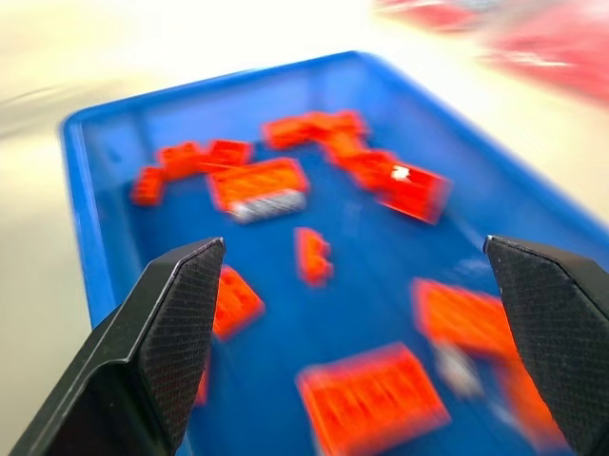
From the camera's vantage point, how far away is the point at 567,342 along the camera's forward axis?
70mm

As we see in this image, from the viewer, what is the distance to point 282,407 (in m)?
0.168

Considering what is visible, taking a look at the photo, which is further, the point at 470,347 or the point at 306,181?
the point at 306,181

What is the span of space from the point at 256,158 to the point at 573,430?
0.255 m

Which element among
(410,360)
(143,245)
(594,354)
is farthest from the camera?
(143,245)

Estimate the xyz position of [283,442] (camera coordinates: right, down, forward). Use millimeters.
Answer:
(-7, 91, 158)

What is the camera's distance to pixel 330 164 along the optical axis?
0.942 feet

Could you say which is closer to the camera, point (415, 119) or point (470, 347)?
point (470, 347)

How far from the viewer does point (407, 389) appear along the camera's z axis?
0.533ft

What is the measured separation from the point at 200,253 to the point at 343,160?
208 mm

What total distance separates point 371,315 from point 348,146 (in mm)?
133

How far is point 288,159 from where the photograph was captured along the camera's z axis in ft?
0.956

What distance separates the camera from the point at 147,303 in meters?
0.066

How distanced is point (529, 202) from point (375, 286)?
96 millimetres

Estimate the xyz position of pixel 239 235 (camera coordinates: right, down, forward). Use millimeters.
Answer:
(-39, 5, 244)

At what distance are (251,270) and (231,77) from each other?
0.142 meters

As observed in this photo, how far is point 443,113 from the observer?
0.806 feet

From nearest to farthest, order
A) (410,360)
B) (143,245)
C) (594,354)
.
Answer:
1. (594,354)
2. (410,360)
3. (143,245)

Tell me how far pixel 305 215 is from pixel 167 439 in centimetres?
19.8

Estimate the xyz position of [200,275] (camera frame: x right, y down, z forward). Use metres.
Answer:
(-0.022, 0.011, 0.084)

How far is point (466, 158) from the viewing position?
23.9 centimetres

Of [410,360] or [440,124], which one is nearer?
[410,360]

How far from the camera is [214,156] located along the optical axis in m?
0.278
